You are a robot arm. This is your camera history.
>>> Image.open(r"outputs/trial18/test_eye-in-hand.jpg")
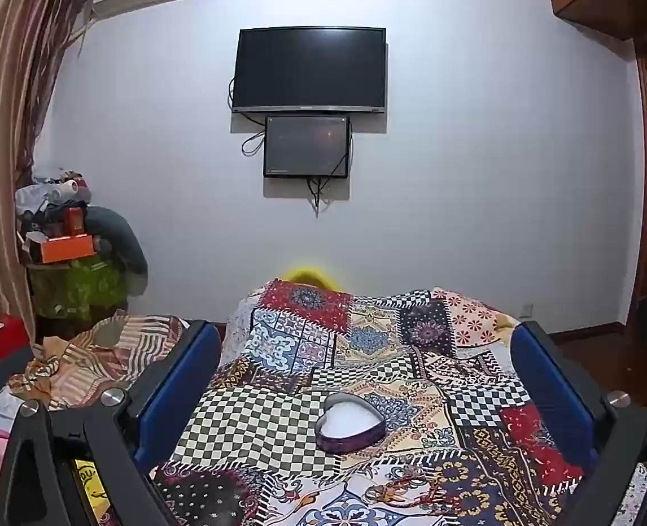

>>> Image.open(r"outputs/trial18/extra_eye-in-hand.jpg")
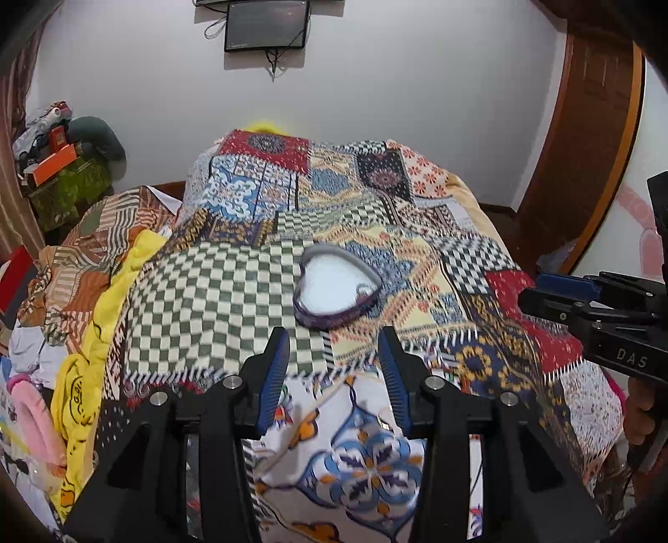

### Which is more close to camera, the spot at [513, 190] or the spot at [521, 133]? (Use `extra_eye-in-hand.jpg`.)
spot at [521, 133]

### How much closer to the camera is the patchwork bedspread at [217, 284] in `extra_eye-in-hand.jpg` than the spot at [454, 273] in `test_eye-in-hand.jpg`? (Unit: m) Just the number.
1.41

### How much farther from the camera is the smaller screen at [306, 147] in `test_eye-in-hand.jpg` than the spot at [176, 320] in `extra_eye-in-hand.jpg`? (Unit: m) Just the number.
1.27

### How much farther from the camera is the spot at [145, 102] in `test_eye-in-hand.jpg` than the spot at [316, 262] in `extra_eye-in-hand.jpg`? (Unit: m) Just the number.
1.24

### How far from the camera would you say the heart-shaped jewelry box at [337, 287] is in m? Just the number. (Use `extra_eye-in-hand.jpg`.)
0.28

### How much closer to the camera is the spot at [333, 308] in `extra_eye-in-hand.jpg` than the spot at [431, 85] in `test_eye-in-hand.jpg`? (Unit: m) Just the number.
1.21

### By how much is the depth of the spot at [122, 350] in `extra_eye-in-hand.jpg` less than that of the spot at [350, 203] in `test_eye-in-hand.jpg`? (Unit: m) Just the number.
1.40

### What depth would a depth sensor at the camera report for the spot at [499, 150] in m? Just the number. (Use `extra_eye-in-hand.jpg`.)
1.48

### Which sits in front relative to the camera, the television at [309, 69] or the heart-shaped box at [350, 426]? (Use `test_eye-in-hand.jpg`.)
heart-shaped box

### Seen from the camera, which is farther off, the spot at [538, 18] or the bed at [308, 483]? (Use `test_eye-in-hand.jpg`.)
spot at [538, 18]

